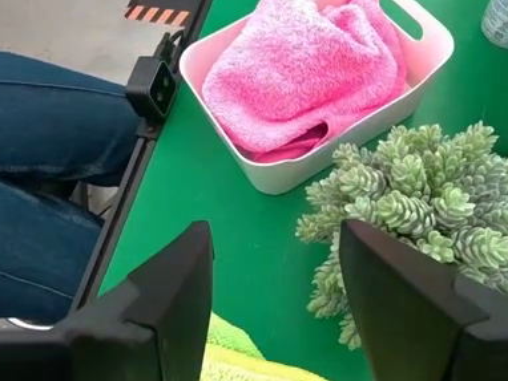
Question: Distance of the spiky grey-green ball @ [434, 215] from the gripper fingertips in millimetres?
Answer: 154 mm

Question: How far forward must the end effector still travel before its fingertips draw level with the lime green towels @ [248, 380] in millimetres?
Answer: 46 mm

Question: If the hand keeps moving straight where it points, how far until the fingertips are level with the pink towel @ [301, 61] in millimetres?
Answer: 238 mm

Question: How far the fingers are from the white tub @ [414, 61] in millimetres?
Answer: 324 mm

